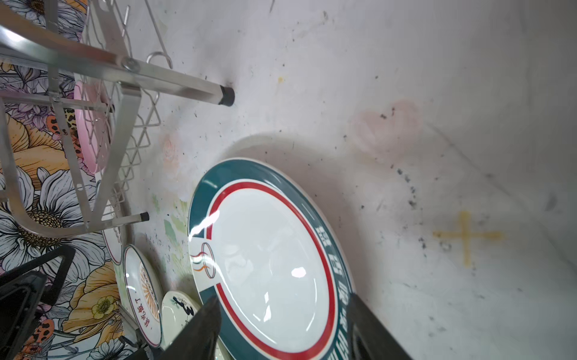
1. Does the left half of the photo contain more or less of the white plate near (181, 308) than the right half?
More.
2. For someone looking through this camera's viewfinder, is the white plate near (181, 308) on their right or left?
Left.
